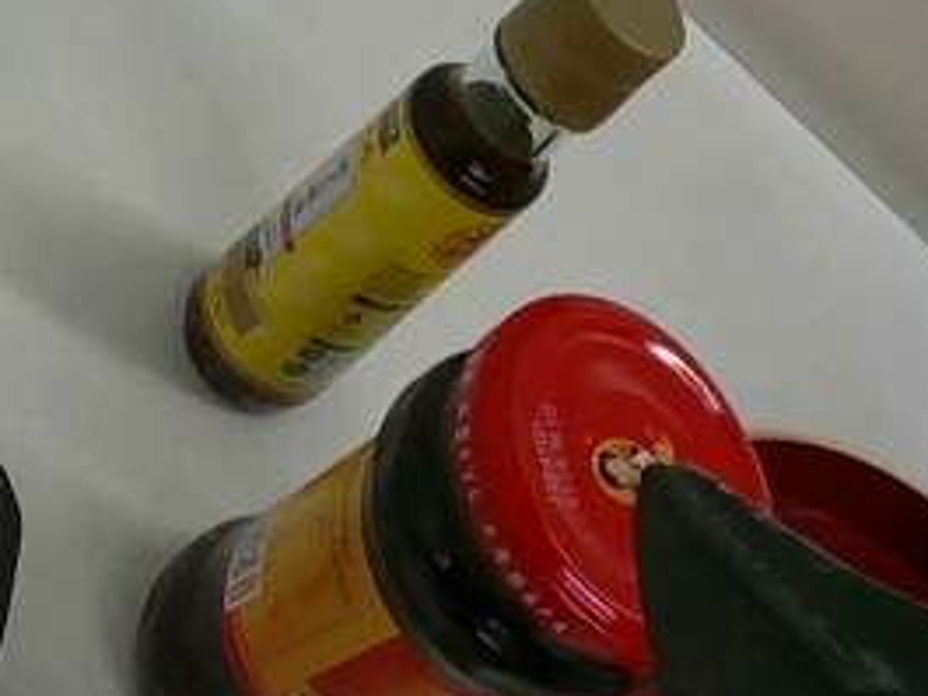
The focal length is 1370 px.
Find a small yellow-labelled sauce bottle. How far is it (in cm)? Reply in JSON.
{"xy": [446, 166], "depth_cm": 28.3}
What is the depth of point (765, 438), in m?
0.434
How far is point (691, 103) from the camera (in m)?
0.555
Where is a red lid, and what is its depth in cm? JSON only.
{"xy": [579, 393], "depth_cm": 22.7}
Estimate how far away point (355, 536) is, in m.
0.239
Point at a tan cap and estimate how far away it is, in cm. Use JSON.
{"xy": [593, 29], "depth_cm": 25.4}
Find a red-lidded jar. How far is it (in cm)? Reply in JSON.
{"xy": [439, 585], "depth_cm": 22.1}
